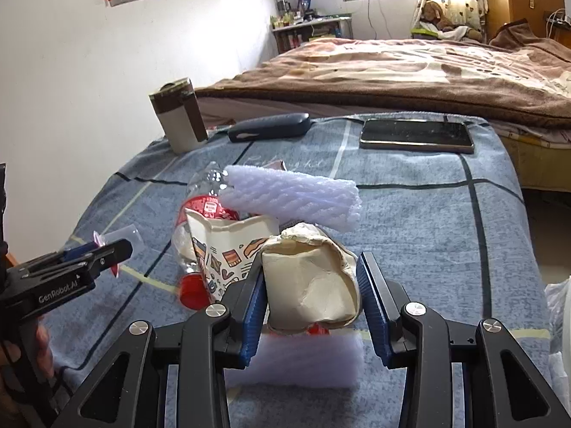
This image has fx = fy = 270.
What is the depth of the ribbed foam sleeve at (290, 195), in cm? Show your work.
True span ≈ 3.2 cm
Edge pixels: (287, 221), (294, 172)
Span in pixels = √((294 - 287)² + (221 - 172)²) = 49 px
Distance = focal length · true span / span in pixels = 270 · 3.2 / 49 = 17.6 cm
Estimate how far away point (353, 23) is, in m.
2.312
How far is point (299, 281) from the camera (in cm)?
9.5
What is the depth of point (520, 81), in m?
0.697
